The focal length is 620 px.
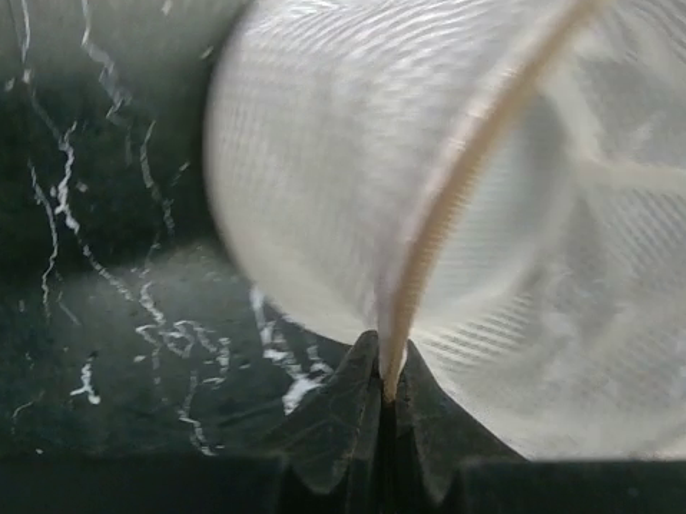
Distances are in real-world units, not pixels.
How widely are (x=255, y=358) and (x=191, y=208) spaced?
0.216 ft

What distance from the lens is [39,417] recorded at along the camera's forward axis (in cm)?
22.6

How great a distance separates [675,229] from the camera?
20.1cm

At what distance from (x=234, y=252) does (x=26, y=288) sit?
0.226 feet

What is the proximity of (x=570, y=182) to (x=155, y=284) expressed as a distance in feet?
0.517

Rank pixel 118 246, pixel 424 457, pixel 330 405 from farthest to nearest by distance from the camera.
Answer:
pixel 118 246, pixel 330 405, pixel 424 457

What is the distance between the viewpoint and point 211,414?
25.1cm

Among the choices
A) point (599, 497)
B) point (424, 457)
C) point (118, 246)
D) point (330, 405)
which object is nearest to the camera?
point (599, 497)

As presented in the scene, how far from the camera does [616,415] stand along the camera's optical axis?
0.198m

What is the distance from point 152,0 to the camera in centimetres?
20.3

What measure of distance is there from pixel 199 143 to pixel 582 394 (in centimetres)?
15.8

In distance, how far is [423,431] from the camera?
86 mm

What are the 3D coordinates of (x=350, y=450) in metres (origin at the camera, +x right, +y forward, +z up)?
(0.001, 0.080, -0.025)

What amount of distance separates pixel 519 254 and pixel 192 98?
0.434 feet

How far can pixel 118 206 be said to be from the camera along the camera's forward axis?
0.216m

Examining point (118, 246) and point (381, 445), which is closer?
point (381, 445)

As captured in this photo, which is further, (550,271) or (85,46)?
(550,271)

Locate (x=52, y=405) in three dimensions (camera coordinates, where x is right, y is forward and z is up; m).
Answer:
(-0.103, 0.227, -0.053)

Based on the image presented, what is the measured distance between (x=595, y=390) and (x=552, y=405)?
0.65 inches

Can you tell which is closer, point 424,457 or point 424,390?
point 424,457

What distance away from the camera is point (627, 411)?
0.197m

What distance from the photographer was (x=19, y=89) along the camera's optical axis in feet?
0.646

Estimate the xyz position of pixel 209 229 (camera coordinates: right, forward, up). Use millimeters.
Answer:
(-48, 230, 10)
